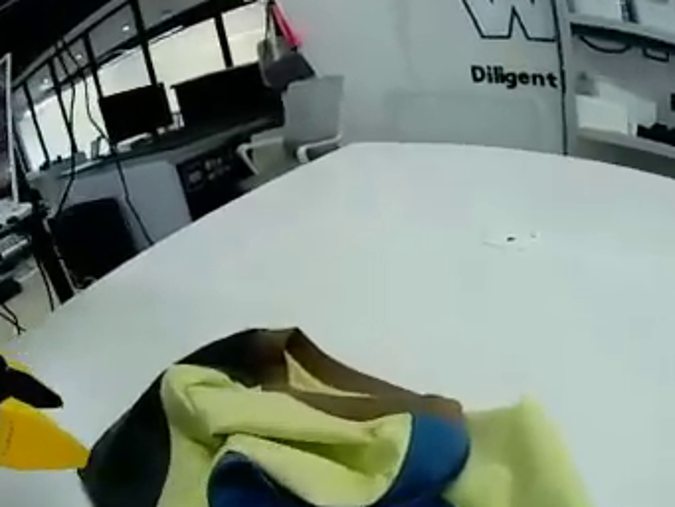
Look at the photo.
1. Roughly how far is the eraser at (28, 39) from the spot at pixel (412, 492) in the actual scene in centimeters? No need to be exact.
I can't tell, because I don't see any eraser.
2. The spot at pixel (400, 242) to the spot at pixel (333, 66), how far in centimeters? No need to be exact.
Somewhere around 232 cm.
3. Any garment in view? Return a boolean.
True
